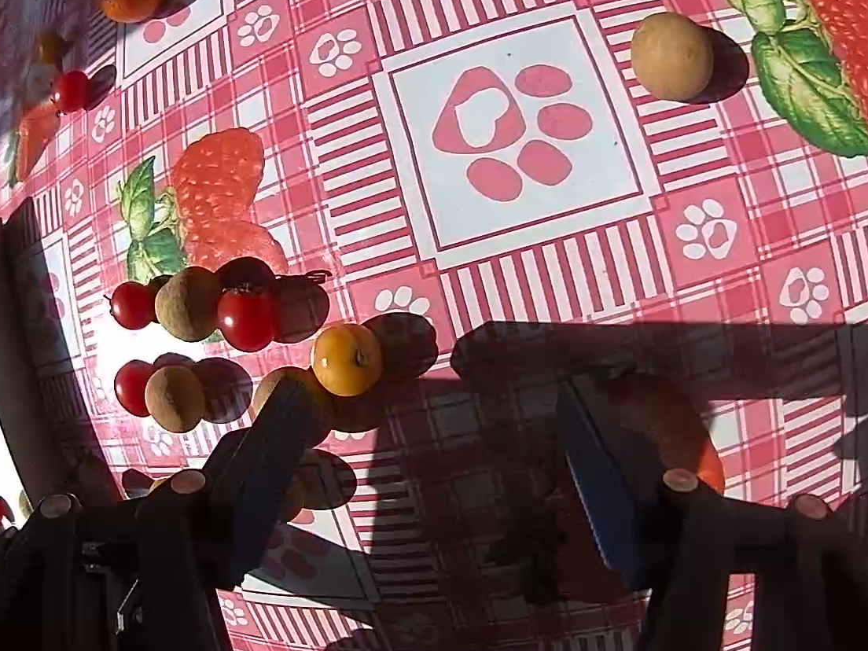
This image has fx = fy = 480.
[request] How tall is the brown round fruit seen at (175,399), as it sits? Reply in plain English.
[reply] As it sits, the brown round fruit seen at (175,399) is 2.1 cm tall.
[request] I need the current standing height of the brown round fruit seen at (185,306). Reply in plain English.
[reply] The brown round fruit seen at (185,306) stands 2.3 cm high.
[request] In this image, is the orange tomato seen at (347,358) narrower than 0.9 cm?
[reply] no
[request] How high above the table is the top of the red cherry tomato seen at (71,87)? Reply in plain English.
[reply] The top of the red cherry tomato seen at (71,87) is 1.7 cm above the table.
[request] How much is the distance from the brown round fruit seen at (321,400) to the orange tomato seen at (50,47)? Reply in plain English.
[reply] From the brown round fruit seen at (321,400) to the orange tomato seen at (50,47) it is 25.2 cm.
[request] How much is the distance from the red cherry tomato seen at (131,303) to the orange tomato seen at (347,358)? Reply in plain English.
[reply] Going straight from the red cherry tomato seen at (131,303) to the orange tomato seen at (347,358) covers 9.8 cm.
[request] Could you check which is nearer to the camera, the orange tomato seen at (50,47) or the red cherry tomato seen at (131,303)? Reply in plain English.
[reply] Looking at the orange tomato seen at (50,47) and the red cherry tomato seen at (131,303), what sits nearer the lens is the red cherry tomato.
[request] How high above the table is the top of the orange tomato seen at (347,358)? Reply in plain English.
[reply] The top of the orange tomato seen at (347,358) is 1.9 cm above the table.
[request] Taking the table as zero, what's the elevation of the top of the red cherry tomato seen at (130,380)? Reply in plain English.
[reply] The top of the red cherry tomato seen at (130,380) is 1.9 cm above the table.
